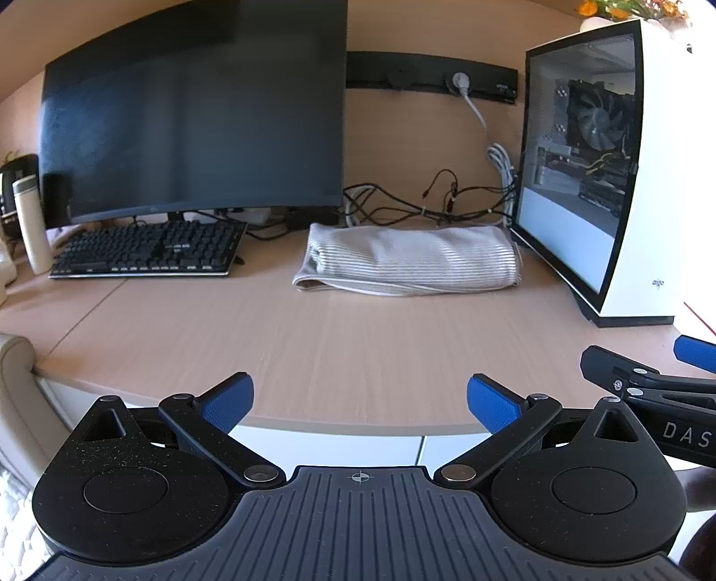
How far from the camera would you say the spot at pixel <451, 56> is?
around 54.8 centimeters
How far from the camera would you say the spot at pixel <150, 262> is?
around 47.9 centimeters
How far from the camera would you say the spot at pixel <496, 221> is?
around 70.7 centimeters
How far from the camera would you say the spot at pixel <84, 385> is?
around 27.0 centimeters
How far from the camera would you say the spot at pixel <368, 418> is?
around 26.9 centimeters
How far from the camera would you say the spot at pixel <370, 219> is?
around 68.4 centimeters
